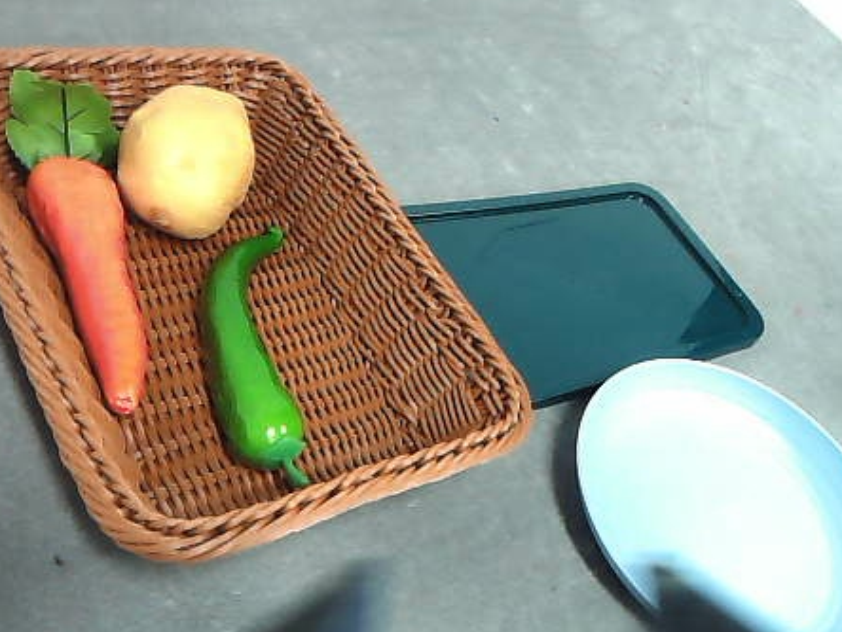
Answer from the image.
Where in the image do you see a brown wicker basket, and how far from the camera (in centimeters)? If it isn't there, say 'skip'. (442, 323), 43.0 centimetres
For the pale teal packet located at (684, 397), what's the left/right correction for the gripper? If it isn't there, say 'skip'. skip
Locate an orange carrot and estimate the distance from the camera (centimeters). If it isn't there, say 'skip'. (88, 272), 38.8 centimetres
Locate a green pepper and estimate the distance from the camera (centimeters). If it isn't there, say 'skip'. (243, 359), 38.8 centimetres
